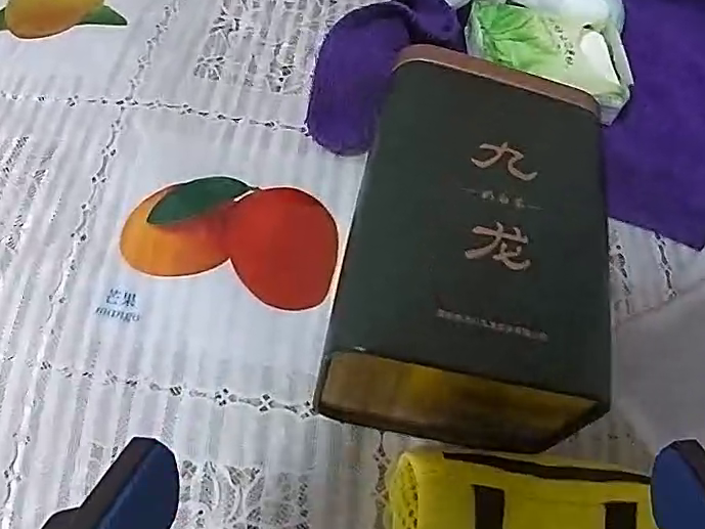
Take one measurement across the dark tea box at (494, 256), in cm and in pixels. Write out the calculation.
Physical span ≈ 7.6 cm
Endpoints: (352, 226), (607, 280)
Span in pixels = sqrt((607 - 352)^2 + (280 - 226)^2) = 261 px
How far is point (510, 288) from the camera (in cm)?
17.1
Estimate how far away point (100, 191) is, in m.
0.23
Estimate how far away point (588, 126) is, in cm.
21.4
